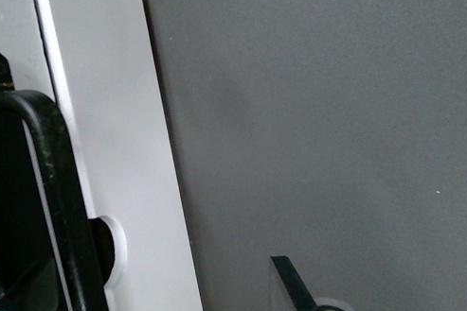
Lateral offset, tool tip to the black bar handle located at (56, 196)?
Answer: Left by 3.6 cm
vertical distance from gripper axis to the black bar handle located at (56, 196) (end-effector frame)?
Answer: Up by 4.6 cm
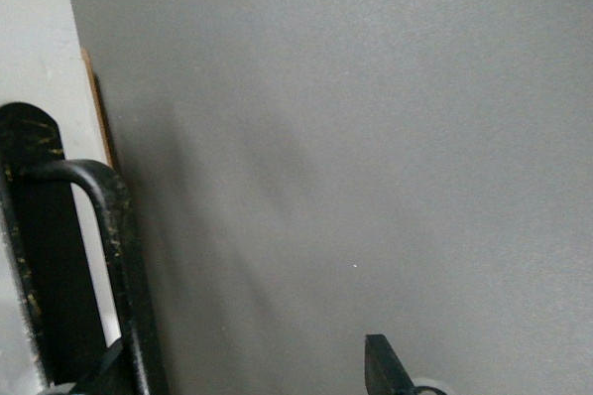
Lateral offset, tool tip to the black handle located at (118, 290)?
Answer: Left by 4.2 cm
vertical distance from gripper axis to the black handle located at (118, 290) (end-effector frame)?
Answer: Up by 4.1 cm
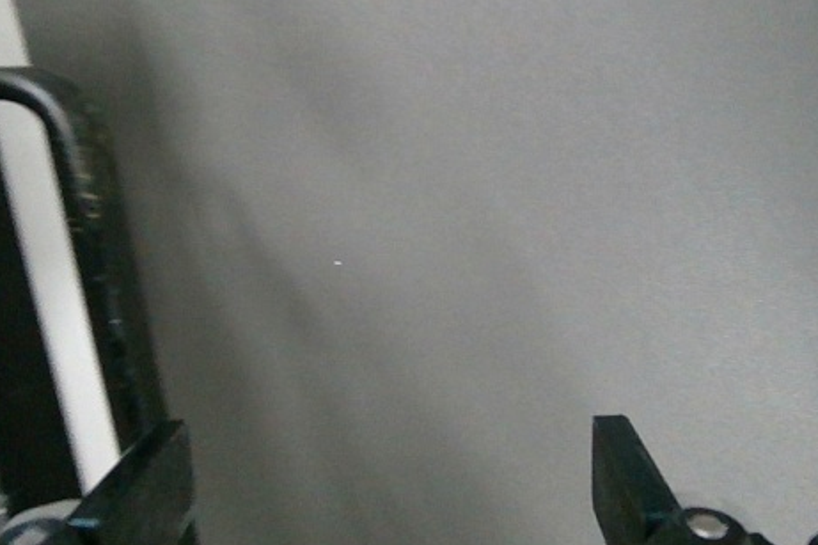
Lateral offset, tool tip to the black bar handle located at (87, 233)?
Answer: Left by 6.5 cm
vertical distance from gripper axis to the black bar handle located at (87, 233) (end-effector frame)?
Answer: Up by 5.7 cm
